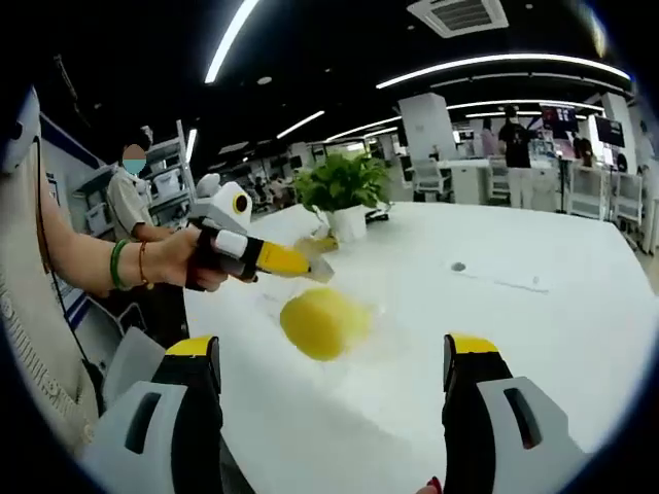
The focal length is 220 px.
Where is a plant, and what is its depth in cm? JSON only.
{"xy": [342, 184], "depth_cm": 73.0}
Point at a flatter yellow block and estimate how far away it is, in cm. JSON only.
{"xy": [321, 321], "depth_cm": 19.1}
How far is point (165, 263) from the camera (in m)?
0.21
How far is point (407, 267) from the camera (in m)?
0.55
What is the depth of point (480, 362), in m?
0.07
